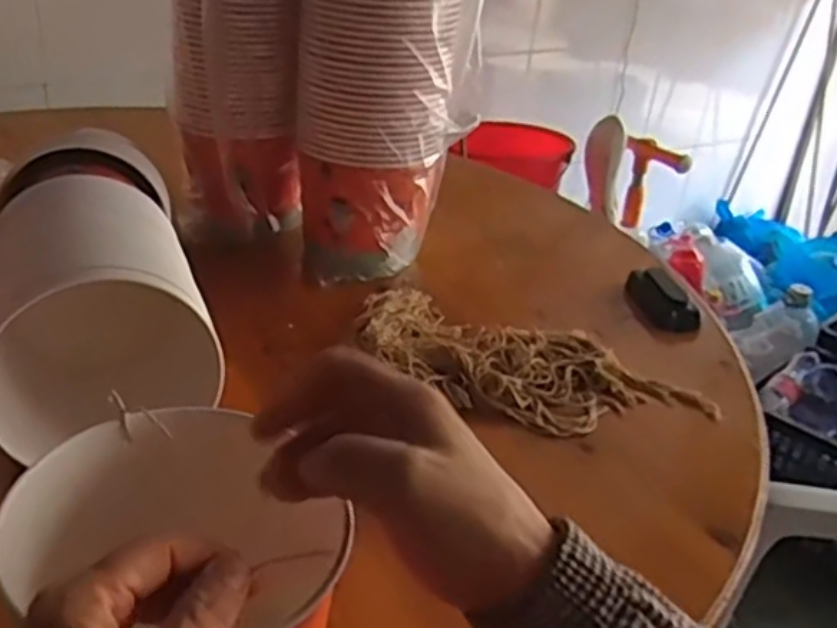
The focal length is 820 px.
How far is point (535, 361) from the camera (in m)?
0.724
